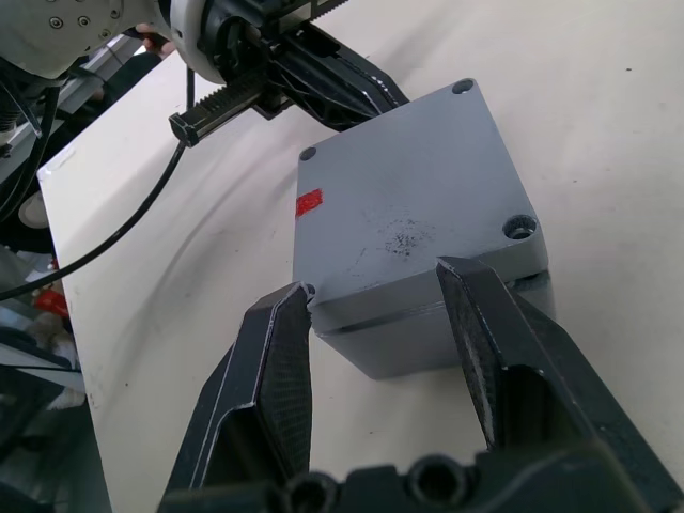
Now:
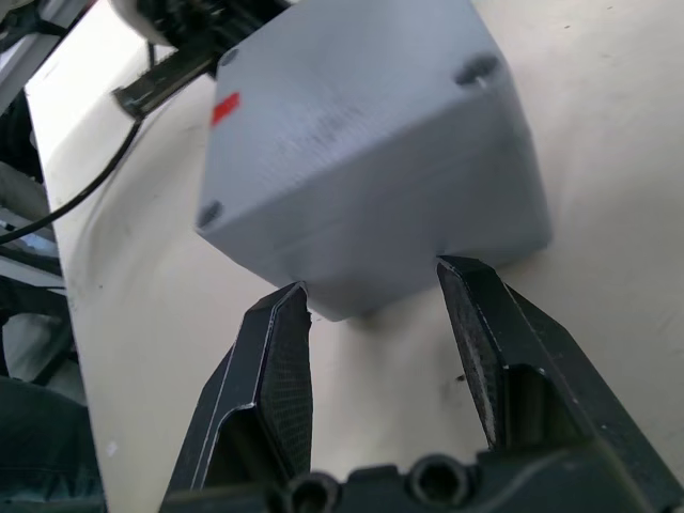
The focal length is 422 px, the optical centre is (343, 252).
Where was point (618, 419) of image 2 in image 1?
on the gripper
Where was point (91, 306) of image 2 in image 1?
[116, 405]
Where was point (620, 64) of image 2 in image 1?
[623, 219]
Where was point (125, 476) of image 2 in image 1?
out of view
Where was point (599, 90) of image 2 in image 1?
[609, 240]
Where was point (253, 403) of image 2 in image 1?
on the gripper
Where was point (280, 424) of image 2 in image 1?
on the gripper
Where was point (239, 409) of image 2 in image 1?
on the gripper
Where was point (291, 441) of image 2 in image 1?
on the gripper
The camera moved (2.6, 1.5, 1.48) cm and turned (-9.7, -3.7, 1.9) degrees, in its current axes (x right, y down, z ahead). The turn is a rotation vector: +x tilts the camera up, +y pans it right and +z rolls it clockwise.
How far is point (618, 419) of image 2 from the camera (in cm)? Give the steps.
Same point in image 1: it moves with the camera, so can't triangulate
Depth by eye ~ 5.6 cm
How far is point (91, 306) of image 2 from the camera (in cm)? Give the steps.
Same point in image 1: (116, 405)
Lens distortion: small
With the camera's turn undone = (116, 405) rotated by (9.7, 3.7, -1.9) degrees = (163, 331)
Disparity in x = 163 - 91 = 72 px
Pixels from centre = 163 - 343 = -180 px
Depth = (focal length * move right - pixels from centre * move ahead) / disparity = (422 * 2.6 - (-180) * 1.48) / 72 = (1097.2 - (-266.4)) / 72 = 1363.6 / 72 = 18.9 cm
